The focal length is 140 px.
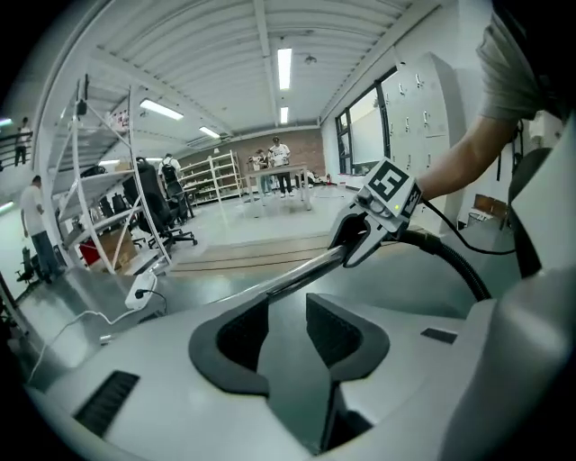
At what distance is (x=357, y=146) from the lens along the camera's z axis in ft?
11.424

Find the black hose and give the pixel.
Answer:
(455,258)

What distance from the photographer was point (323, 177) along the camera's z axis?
5.515 meters

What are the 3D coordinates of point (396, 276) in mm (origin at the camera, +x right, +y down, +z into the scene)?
(327, 149, 334)

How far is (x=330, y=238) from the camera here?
266mm

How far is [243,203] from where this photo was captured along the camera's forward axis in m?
3.794

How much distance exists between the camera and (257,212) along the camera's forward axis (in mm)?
2675

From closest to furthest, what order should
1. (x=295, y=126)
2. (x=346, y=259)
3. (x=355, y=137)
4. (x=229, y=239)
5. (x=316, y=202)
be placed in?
1. (x=346, y=259)
2. (x=229, y=239)
3. (x=316, y=202)
4. (x=355, y=137)
5. (x=295, y=126)

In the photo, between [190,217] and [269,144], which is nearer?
[190,217]

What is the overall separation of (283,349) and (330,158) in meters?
5.801

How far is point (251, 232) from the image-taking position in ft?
5.711

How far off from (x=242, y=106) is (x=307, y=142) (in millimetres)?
2897

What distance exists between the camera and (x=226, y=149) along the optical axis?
16.236 ft

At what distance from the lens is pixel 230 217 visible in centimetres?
262.5

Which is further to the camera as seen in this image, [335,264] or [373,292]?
[373,292]

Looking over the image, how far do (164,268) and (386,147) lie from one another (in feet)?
13.997

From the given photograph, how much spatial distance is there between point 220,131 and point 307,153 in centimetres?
346.7

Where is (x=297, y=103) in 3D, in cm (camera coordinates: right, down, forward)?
(30.1, -387.5, 339.2)
